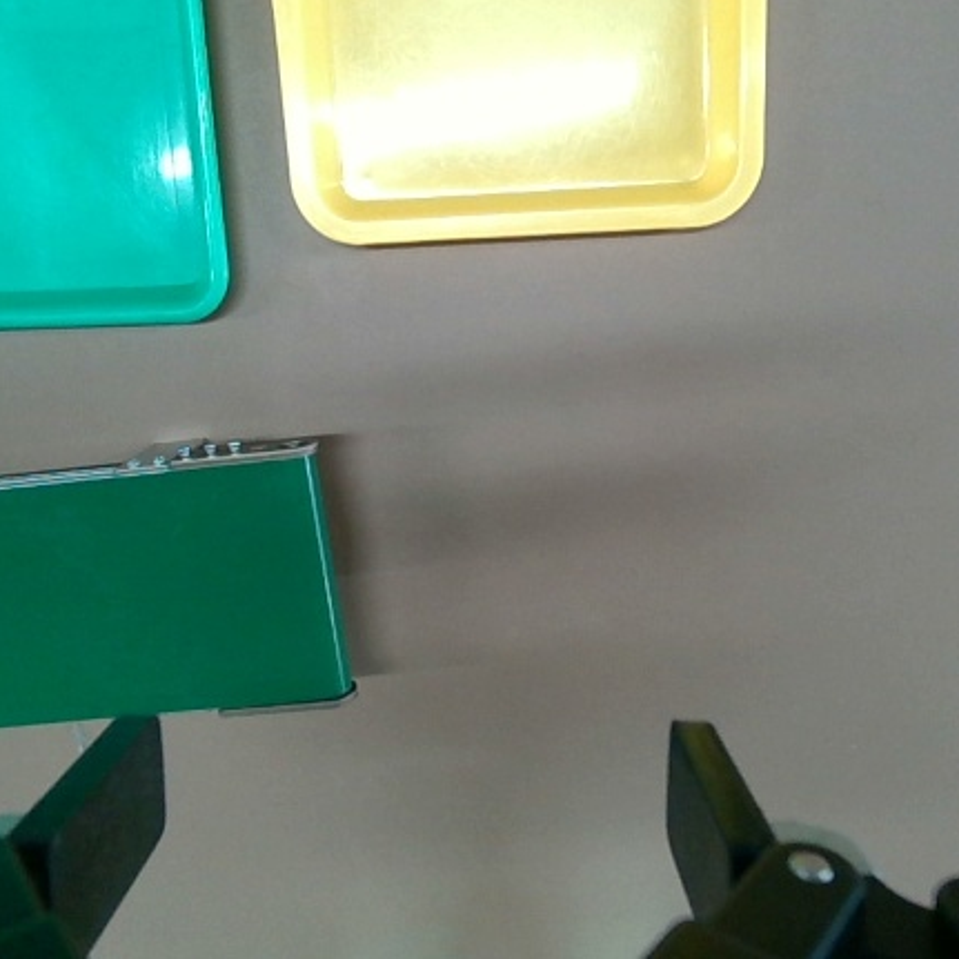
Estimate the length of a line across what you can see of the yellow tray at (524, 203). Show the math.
True size ≈ 26.7 cm
Edges: (279, 67), (764, 67)
Size in the image = 764 − 279 = 485 px
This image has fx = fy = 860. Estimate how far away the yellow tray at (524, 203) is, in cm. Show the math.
Distance = focal length × true size / size in the image = 860 × 26.7 / 485 = 47.3 cm
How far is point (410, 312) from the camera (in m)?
0.530
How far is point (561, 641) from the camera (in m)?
0.578
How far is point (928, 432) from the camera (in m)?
0.539
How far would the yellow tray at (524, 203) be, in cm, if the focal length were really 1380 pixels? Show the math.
Distance = focal length × true size / size in the image = 1380 × 26.7 / 485 = 76.0 cm
